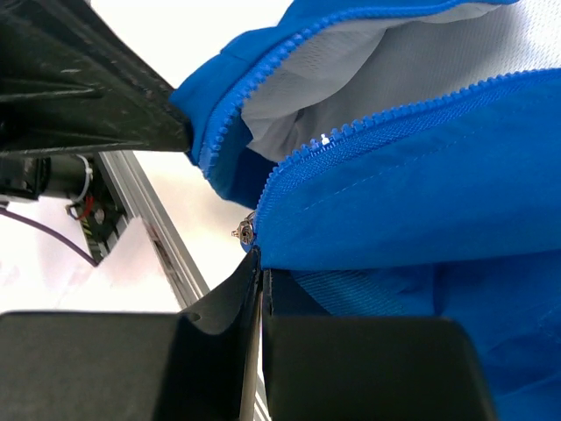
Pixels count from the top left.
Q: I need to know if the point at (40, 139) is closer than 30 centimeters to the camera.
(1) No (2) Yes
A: 2
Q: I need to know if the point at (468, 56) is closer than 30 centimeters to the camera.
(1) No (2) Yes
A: 2
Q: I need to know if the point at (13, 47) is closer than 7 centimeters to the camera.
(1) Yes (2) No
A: 2
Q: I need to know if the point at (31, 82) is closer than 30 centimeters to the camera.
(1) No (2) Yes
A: 2
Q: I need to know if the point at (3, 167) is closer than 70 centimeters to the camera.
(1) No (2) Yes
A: 2
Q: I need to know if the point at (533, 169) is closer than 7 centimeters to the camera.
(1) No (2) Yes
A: 1
